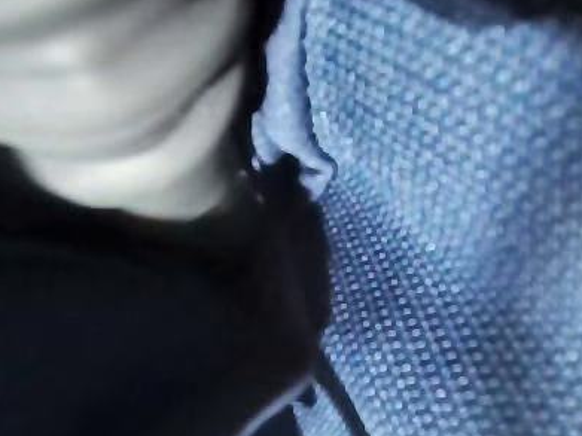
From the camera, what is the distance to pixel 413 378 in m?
0.068

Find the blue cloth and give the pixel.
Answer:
(544, 241)

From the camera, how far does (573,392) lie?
0.201 feet

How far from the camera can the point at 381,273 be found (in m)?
0.071

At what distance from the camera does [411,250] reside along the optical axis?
70mm

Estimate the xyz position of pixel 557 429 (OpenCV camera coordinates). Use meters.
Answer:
(0.036, 0.028, 0.062)

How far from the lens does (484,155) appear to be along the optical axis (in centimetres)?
6.7

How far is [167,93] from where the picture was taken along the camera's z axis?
0.065 m

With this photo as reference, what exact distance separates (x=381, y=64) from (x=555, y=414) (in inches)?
2.07

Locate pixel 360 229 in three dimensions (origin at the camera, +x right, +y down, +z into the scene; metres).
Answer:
(0.011, 0.002, 0.073)

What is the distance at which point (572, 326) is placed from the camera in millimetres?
69

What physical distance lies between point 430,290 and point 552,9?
0.038 meters

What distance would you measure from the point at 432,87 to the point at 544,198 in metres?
0.024

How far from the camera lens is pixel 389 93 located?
65 millimetres
